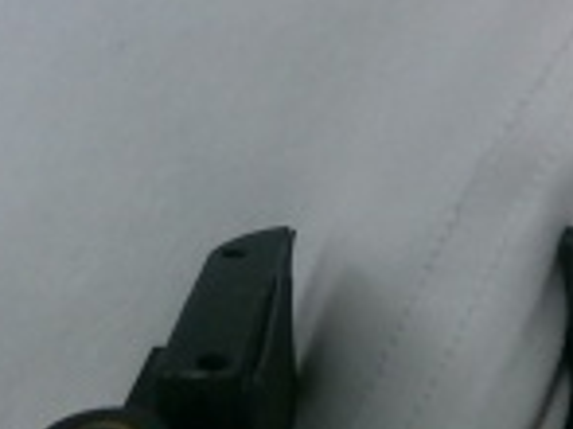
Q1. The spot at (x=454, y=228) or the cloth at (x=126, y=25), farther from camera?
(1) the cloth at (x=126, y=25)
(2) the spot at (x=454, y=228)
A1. 1

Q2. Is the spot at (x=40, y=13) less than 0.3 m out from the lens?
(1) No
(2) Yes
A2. 2

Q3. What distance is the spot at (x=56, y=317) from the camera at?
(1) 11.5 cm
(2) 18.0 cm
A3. 1

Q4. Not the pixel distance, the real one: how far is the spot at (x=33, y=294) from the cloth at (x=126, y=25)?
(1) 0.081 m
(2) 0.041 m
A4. 2

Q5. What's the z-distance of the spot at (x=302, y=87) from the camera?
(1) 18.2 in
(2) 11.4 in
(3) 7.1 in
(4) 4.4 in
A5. 4

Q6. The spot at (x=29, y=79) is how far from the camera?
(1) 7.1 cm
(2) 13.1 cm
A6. 2

